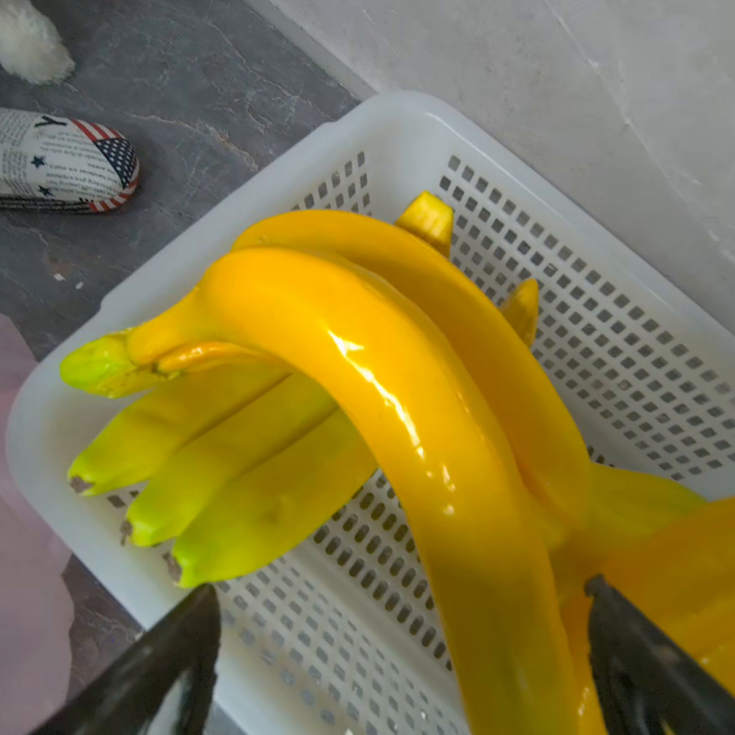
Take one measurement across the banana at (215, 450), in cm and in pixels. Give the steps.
True size ≈ 2.3 cm
Edges: (203, 435), (236, 476)
Size in the image = √((236 - 203)² + (476 - 435)²) = 53 px
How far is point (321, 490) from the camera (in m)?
0.174
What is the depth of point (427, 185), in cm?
24.1
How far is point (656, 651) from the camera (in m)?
0.070
